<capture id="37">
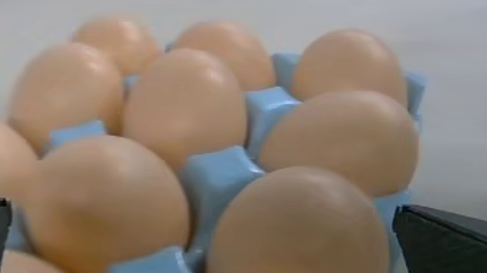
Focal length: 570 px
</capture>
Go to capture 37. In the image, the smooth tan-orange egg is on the left.
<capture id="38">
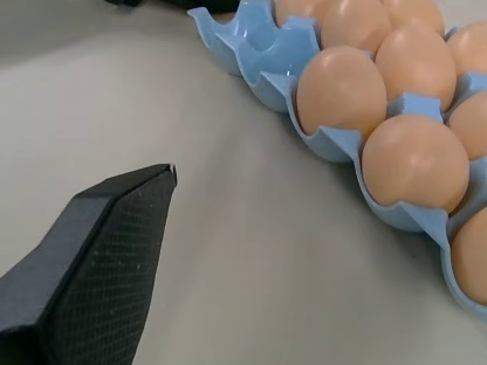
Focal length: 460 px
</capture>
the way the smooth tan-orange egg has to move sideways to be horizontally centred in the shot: left.
